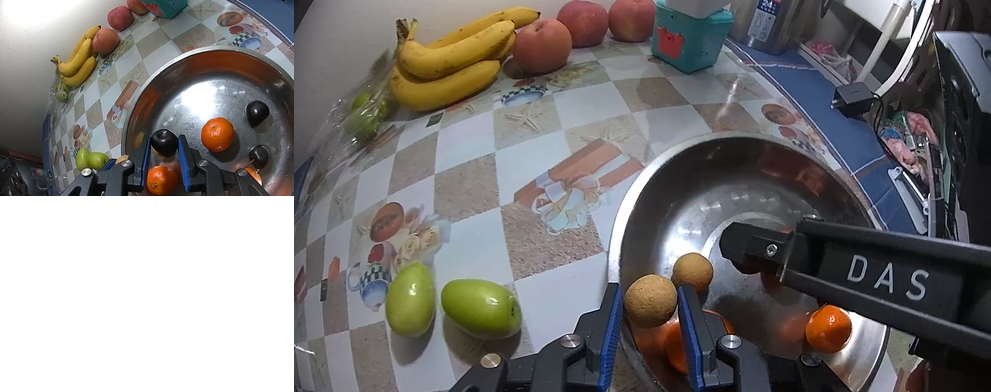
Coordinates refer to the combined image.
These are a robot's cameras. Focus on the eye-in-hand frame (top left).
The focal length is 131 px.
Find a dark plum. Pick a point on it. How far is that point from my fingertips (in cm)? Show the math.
Where the fingertips would meet: pixel (163, 141), depth ≈ 12.9 cm
Dark plum: pixel (164, 143), depth ≈ 11.1 cm
Forward = object depth − fingertip depth = 11.1 − 12.9 = -1.8 cm
Right of the fingertips ≈ 0.1 cm
Down from the fingertips ≈ -0.3 cm
Straight-line distance = √(forward² + right² + down²) = √((-1.8)² + 0.1² + (-0.3)²) = 1.8 cm
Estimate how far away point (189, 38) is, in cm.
20.2
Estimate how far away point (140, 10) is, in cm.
28.2
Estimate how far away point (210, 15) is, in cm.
19.5
